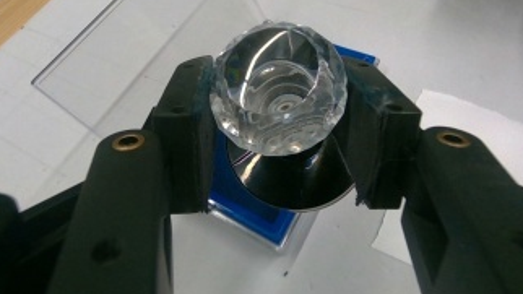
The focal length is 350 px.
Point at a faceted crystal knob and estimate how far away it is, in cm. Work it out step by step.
Location: (265, 93)
Edge pixels: (211, 89), (345, 89)
Size in pixels = 345 − 211 = 134 px
Physical size ≈ 3.6 cm
Distance = focal length × physical size / size in pixels = 350 × 3.6 / 134 = 9.4 cm
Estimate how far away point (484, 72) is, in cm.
22.9
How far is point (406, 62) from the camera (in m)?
0.242
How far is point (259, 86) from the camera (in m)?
0.098
